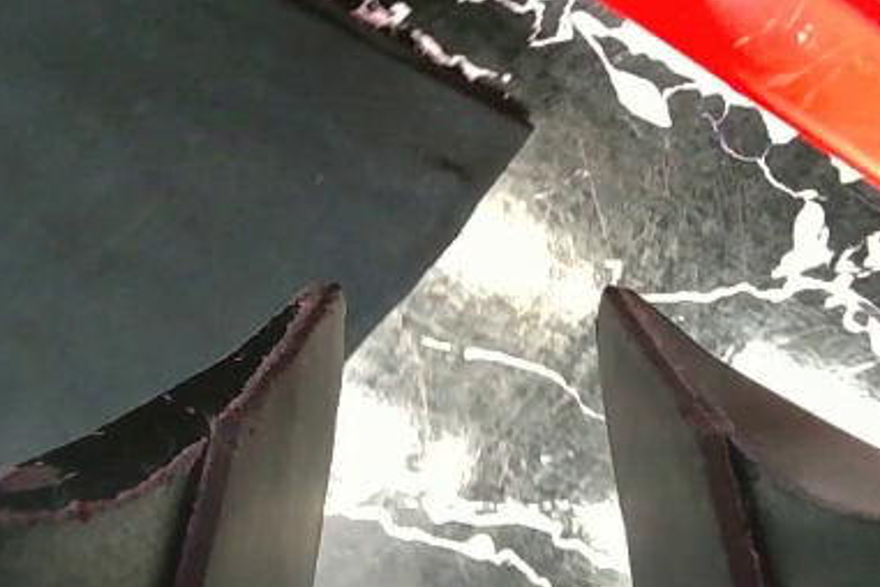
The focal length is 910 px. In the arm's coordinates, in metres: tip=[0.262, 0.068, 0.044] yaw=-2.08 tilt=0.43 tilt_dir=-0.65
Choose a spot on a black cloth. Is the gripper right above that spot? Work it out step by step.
Black cloth: pixel (47, 144)
Spot straight below the gripper: (459, 207)
Error right in the picture ~ -0.077 m
Error up in the picture ~ 0.018 m
Picture right, in the arm's axes = (cos(yaw), sin(yaw)) = (cos(-2.08), sin(-2.08)) = (-0.487, -0.873)
Picture up, in the arm's axes = (-sin(yaw), cos(yaw)) = (0.873, -0.487)
Move = error right * picture right + error up * picture up = -0.077 * (-0.487, -0.873) + 0.018 * (0.873, -0.487) = (0.053, 0.058) m
New position = tip + move = (0.262, 0.068) + (0.053, 0.058) = (0.315, 0.126) m
Distance to move = sqrt(0.053**2 + 0.058**2) = 0.079 m
Lined up (within 0.02 m)? 0.079 >= 0.02, so no
